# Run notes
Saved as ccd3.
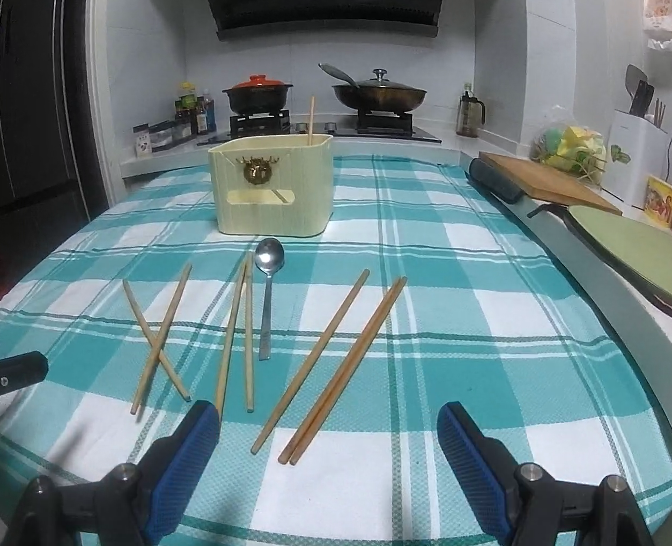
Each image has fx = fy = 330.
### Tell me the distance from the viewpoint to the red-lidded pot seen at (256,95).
approximately 0.972 m

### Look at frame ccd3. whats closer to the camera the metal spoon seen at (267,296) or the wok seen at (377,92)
the metal spoon

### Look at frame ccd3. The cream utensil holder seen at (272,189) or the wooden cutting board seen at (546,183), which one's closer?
the cream utensil holder

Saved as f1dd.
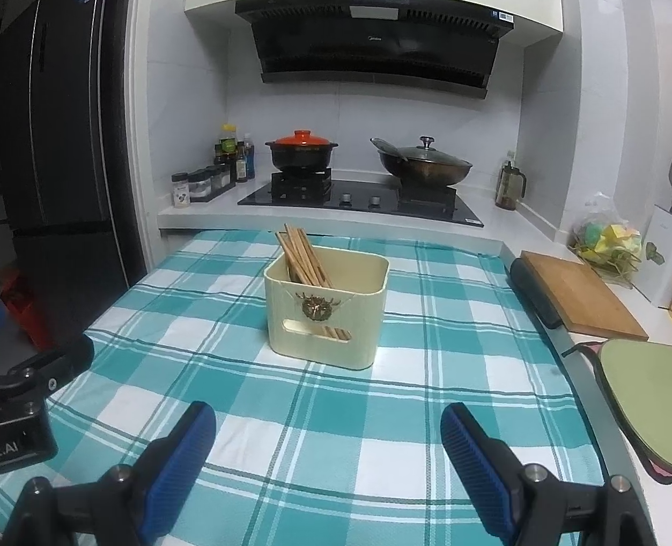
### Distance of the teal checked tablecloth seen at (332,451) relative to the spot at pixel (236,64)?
approximately 1.482 m

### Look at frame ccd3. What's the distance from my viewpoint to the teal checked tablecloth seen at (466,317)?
approximately 0.295 m

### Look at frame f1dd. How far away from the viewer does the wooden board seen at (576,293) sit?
approximately 0.525 m

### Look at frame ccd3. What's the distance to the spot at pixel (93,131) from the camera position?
approximately 0.725 m

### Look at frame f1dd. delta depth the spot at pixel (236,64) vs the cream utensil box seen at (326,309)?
approximately 0.781 m

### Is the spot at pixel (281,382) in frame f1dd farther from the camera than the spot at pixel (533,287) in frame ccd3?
yes

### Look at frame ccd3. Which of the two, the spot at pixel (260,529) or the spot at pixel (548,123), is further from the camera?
the spot at pixel (548,123)

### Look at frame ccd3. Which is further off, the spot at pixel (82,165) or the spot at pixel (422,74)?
the spot at pixel (422,74)

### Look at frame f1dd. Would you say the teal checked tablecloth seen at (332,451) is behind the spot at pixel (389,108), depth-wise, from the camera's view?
no

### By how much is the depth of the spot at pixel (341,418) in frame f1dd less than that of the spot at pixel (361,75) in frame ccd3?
0.842 m

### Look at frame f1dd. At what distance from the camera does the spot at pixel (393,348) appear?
approximately 0.493 m

